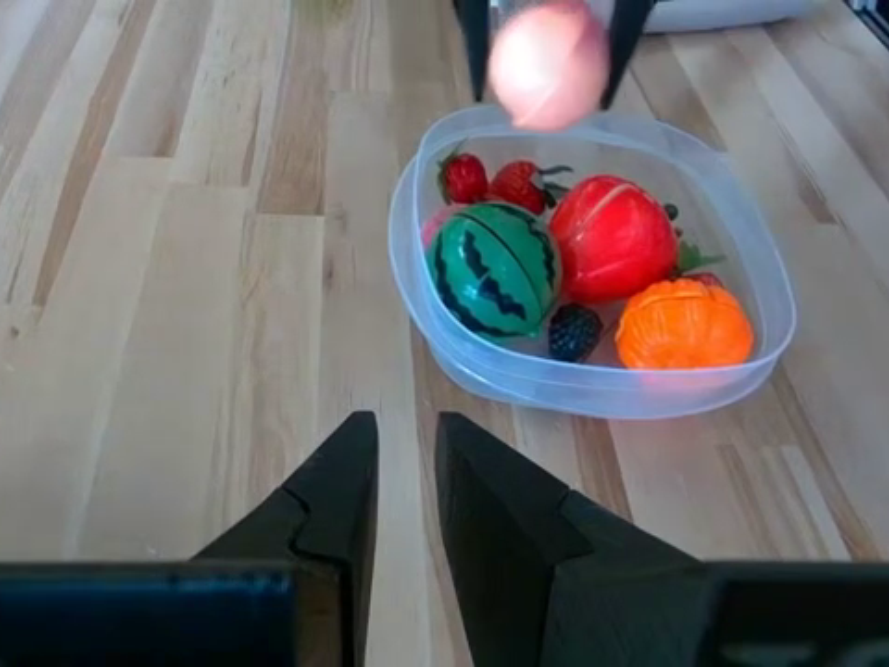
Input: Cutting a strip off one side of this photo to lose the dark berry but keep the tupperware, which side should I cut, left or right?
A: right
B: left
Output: B
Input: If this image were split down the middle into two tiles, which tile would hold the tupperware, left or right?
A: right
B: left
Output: A
